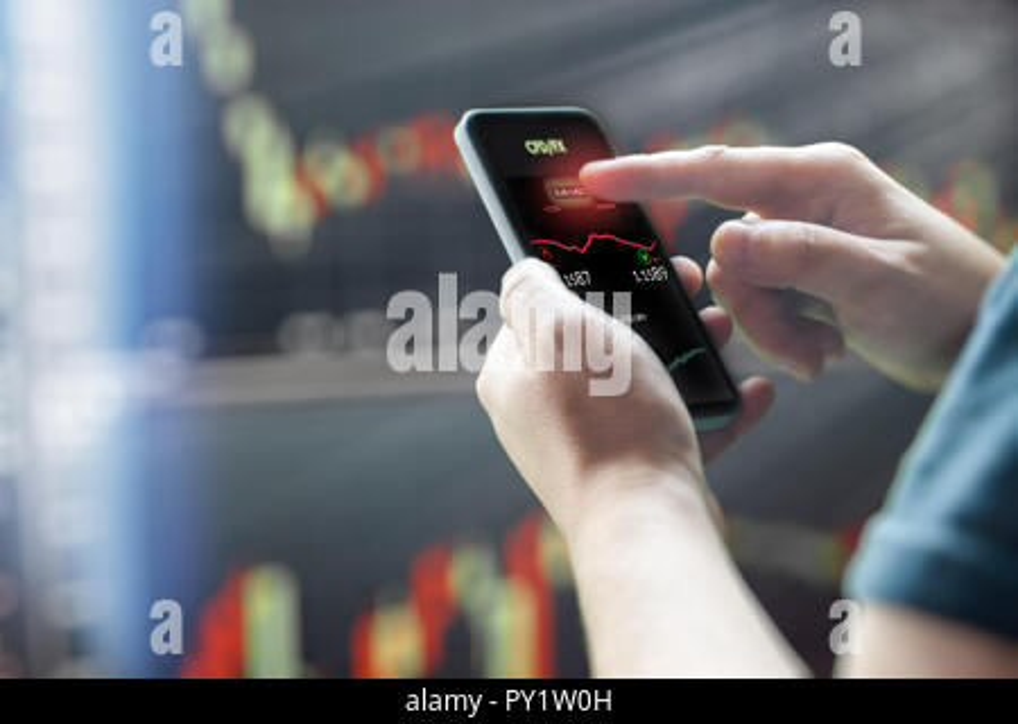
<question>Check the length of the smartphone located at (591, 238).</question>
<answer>close to 5.5 inches</answer>
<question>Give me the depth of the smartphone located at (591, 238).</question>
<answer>Maybe 23.6 inches.</answer>
